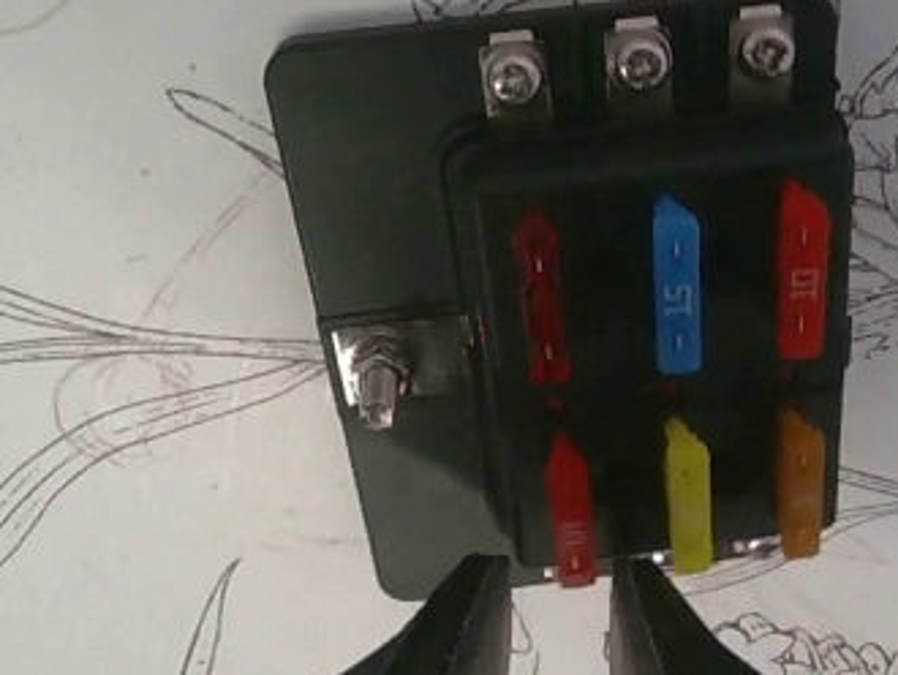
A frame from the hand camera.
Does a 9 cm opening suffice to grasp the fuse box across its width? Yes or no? Yes.
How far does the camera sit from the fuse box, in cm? About 13.0 cm.
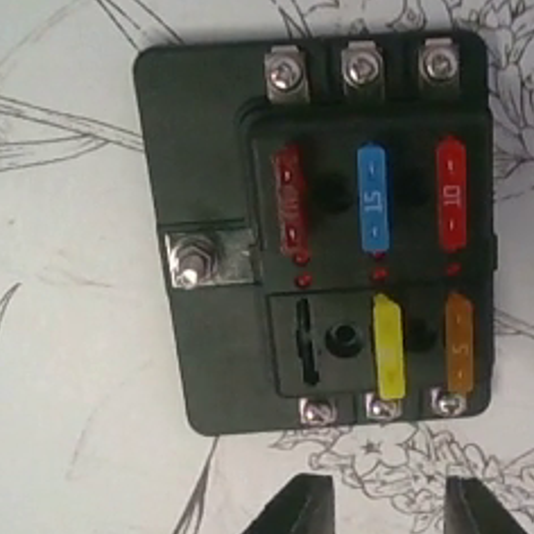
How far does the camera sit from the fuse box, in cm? About 17.4 cm.
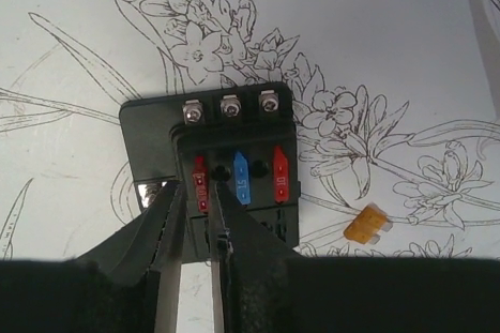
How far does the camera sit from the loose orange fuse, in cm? About 20.1 cm.
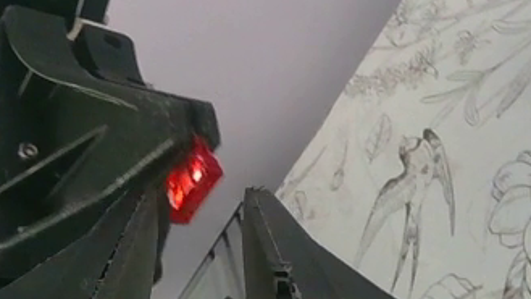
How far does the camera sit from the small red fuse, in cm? About 14.6 cm.
